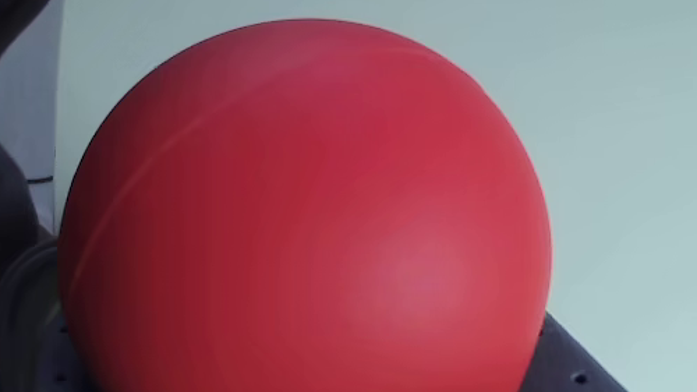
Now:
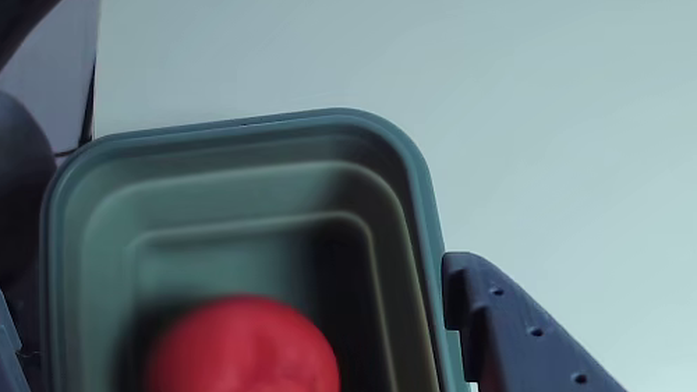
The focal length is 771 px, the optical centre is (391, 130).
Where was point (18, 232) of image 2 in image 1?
out of view
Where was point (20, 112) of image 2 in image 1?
out of view
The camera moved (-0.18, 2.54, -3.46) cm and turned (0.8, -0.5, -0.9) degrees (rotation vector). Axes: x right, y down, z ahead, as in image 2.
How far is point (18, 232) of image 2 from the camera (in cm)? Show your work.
In image 1: out of view, so can't triangulate
Depth: about 47.5 cm
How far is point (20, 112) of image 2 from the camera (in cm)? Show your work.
In image 1: out of view, so can't triangulate
Depth: about 48.8 cm
